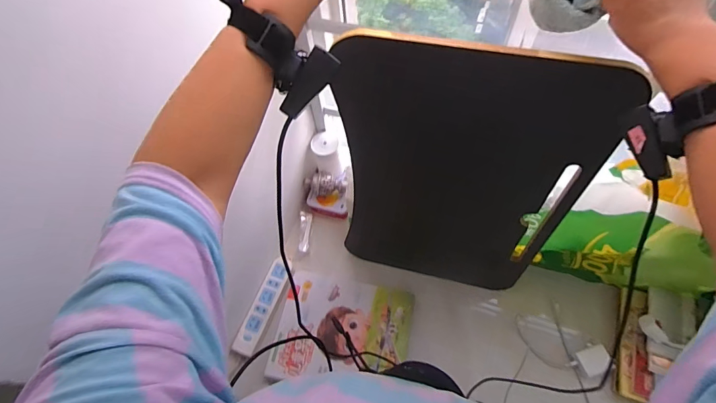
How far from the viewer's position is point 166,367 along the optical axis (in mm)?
229

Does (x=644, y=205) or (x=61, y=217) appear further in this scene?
(x=644, y=205)

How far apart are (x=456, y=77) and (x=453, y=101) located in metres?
0.037

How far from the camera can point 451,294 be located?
87.2 cm

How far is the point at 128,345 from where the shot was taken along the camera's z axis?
0.707 ft

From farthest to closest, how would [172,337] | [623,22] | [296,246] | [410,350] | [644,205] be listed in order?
[296,246] → [410,350] → [644,205] → [623,22] → [172,337]

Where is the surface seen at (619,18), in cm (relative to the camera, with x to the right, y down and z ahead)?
(25.2, -17.6, 36.4)

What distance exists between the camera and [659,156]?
0.340 meters

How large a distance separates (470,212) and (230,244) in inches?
20.58

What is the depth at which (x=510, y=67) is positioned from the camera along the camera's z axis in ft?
1.813

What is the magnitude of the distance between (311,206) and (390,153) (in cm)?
41.7

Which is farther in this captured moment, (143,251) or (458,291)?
(458,291)

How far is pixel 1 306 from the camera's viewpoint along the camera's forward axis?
39.6 cm

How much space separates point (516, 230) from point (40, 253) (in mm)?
695

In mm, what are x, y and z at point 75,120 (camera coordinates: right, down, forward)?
(-295, -85, 395)

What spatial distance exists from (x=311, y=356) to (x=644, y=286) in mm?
736

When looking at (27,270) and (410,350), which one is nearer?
(27,270)

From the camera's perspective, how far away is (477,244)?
0.711 m

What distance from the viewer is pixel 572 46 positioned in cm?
65.9

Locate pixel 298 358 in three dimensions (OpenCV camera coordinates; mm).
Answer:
(-130, 342, 824)

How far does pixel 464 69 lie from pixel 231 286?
669 mm

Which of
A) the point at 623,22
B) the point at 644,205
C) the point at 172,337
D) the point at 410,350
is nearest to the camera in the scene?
the point at 172,337

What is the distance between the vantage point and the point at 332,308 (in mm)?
878
